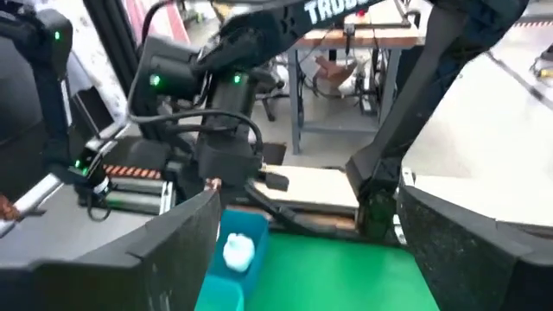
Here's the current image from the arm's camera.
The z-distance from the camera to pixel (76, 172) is 21.6 in.
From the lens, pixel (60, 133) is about 19.8 in away.
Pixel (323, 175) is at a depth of 25.3 in.
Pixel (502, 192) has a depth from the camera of 22.0 in.
